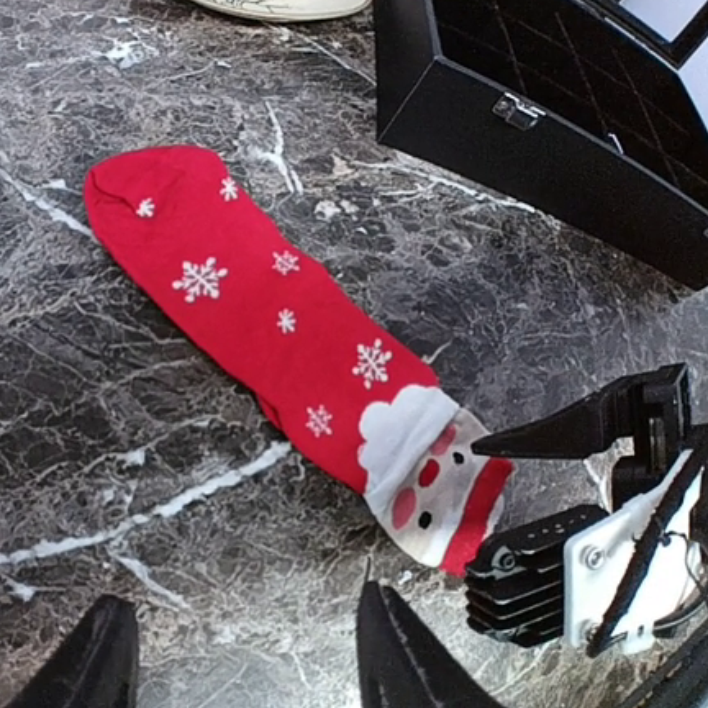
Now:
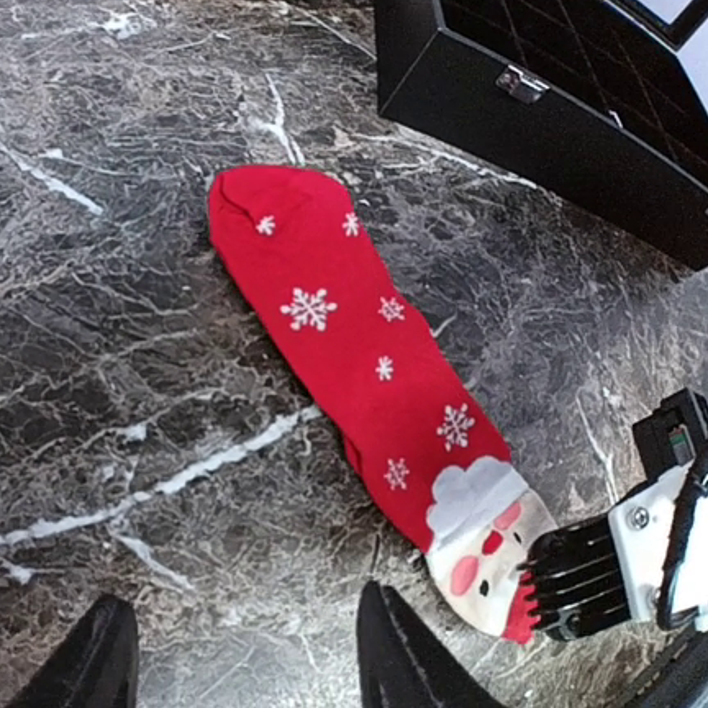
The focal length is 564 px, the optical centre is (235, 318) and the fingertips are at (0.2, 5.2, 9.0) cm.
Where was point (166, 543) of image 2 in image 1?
[163, 563]
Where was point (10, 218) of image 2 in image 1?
[15, 248]
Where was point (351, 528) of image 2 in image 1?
[343, 550]
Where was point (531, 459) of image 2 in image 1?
[524, 483]
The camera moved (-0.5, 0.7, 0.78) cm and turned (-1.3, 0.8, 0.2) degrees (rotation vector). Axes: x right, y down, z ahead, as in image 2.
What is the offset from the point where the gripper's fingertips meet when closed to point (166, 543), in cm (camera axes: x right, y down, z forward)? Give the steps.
Same point in image 1: (163, 563)
Lens distortion: too large to triangulate
Depth ~ 20.2 cm
Right of the camera ~ -2.6 cm
Down from the camera ~ 8.6 cm
From the fingertips = (right, down, depth) - fingertips = (-2.6, 8.6, 20.2) - (0.2, 5.2, 9.0) = (-2.8, 3.4, 11.2) cm
If I closed now, would that point be between the fingertips? no
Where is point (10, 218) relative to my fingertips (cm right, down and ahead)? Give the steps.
Same point in image 1: (15, 248)
Lens distortion: too large to triangulate
Depth ~ 23.7 cm
Right of the camera ~ -10.1 cm
Down from the camera ~ -4.5 cm
From the fingertips = (right, down, depth) - fingertips = (-10.1, -4.5, 23.7) - (0.2, 5.2, 9.0) = (-10.3, -9.7, 14.7) cm
If I closed now, would that point be between the fingertips? no
